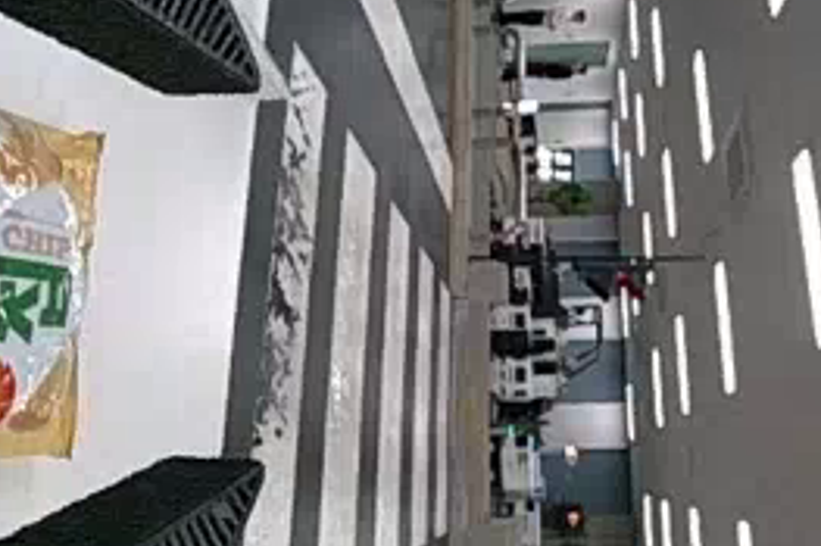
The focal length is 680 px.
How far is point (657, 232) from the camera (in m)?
10.350
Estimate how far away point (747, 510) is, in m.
5.943
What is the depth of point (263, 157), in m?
2.486
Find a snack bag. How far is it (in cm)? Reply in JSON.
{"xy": [20, 170], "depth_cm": 32.2}
